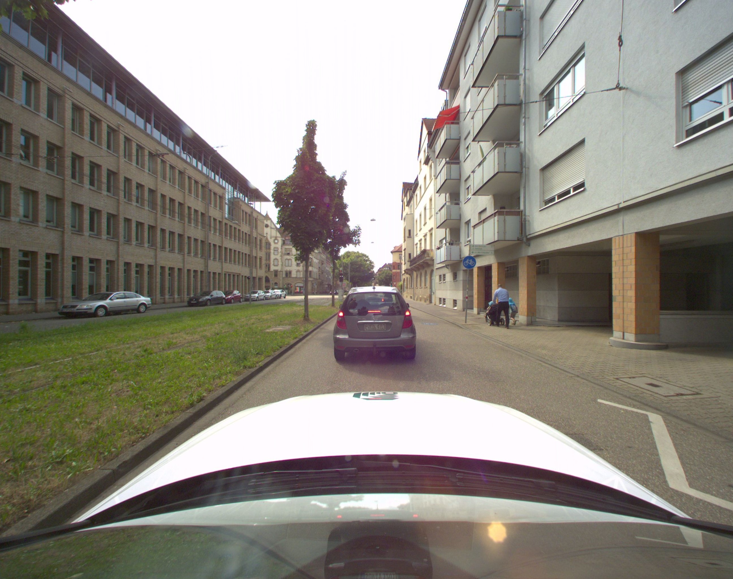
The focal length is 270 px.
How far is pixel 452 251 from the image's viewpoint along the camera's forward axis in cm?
1915

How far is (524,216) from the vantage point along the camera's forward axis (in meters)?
10.9

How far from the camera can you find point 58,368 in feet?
16.4

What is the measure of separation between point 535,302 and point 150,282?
3018 cm

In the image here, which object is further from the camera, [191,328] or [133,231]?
[133,231]

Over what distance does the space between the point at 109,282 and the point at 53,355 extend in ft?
66.6

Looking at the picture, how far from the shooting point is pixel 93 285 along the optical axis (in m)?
20.0

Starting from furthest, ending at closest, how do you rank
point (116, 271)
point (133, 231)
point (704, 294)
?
point (133, 231), point (116, 271), point (704, 294)

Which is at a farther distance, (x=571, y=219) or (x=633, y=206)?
(x=571, y=219)

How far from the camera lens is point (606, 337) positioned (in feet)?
25.1

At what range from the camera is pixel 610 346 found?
6.92 meters

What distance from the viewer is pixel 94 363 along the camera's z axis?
518cm

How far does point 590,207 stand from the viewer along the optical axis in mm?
7909

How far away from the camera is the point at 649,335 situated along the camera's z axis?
6629 millimetres

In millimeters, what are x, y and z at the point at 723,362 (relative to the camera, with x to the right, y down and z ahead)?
(6580, 1376, 5132)

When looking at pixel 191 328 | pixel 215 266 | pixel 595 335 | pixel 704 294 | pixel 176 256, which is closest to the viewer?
pixel 595 335

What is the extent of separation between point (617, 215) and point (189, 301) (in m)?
28.7

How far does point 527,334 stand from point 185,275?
32.3m

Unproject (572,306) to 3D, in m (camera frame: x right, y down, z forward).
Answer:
(8.20, 0.75, 11.20)

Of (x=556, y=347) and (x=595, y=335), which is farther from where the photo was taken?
(x=595, y=335)

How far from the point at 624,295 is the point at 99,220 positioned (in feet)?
97.8

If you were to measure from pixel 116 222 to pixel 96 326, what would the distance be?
16.0 metres

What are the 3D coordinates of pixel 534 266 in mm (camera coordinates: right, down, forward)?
(6632, -858, 11156)
